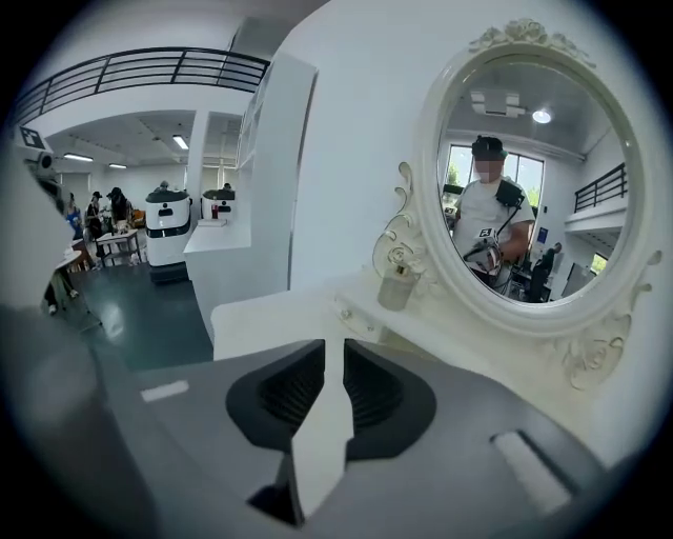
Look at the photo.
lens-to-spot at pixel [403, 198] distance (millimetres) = 356
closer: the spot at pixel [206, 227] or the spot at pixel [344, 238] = spot at pixel [344, 238]
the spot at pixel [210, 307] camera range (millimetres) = 798
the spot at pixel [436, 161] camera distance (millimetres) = 273
